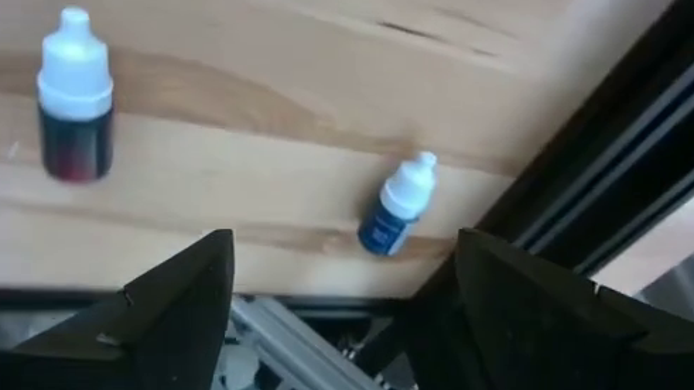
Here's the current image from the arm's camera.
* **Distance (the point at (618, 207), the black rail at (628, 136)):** 5.1 cm
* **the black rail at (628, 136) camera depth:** 17.9 cm
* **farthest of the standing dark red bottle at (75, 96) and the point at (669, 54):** the point at (669, 54)
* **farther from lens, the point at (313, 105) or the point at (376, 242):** the point at (376, 242)
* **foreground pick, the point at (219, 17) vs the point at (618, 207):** the point at (219, 17)
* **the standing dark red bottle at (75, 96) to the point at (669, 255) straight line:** 33.0 cm
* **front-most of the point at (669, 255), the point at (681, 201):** the point at (681, 201)
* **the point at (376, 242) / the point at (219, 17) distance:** 10.7 cm
